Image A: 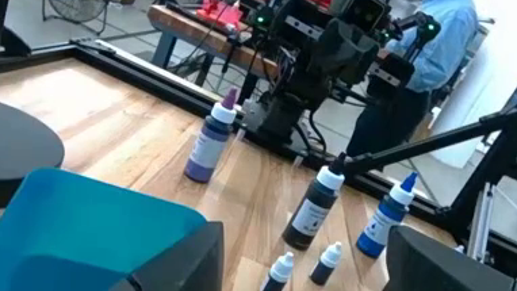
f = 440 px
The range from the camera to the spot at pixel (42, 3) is 426.0 centimetres.
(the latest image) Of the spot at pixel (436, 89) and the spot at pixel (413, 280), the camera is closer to the spot at pixel (413, 280).
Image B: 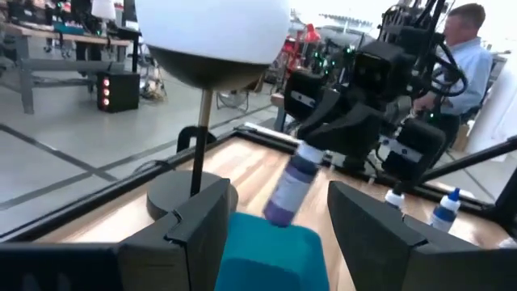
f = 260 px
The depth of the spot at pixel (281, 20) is 31.2 centimetres.
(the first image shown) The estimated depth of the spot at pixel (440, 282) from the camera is 7.9 centimetres.
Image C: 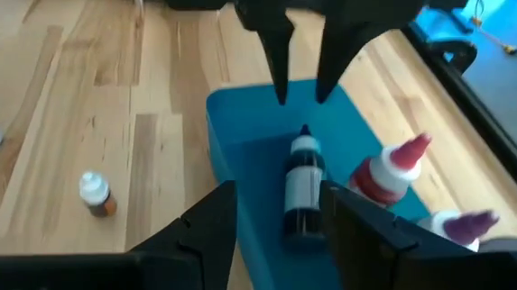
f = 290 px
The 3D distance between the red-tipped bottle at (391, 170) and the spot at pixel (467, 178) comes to 19.6 centimetres.
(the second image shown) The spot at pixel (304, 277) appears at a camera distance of 31.6 centimetres.
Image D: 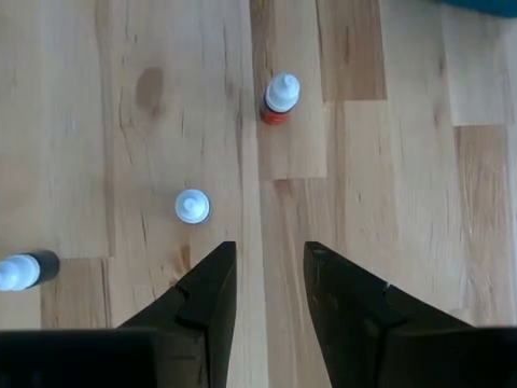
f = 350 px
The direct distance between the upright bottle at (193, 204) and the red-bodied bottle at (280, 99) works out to 7.2 centimetres.
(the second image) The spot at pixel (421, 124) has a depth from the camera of 25.0 centimetres.
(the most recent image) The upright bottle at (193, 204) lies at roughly 17.4 centimetres from the camera.
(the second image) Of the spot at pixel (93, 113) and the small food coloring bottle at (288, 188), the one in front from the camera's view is the small food coloring bottle at (288, 188).
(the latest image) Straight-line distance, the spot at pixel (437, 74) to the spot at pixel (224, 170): 15.8 centimetres.
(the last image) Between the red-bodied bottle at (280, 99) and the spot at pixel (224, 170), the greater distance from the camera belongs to the spot at pixel (224, 170).
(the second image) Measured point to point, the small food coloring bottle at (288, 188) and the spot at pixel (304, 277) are 12.5 centimetres apart.
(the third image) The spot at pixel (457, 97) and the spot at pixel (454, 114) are 3.1 centimetres apart.
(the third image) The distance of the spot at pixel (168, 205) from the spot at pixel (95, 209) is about 5.3 centimetres.
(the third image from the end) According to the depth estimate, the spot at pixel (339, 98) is 29.2 centimetres from the camera.
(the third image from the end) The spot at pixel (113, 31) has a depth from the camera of 353.8 centimetres.
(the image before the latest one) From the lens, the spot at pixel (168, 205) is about 23.6 centimetres away.
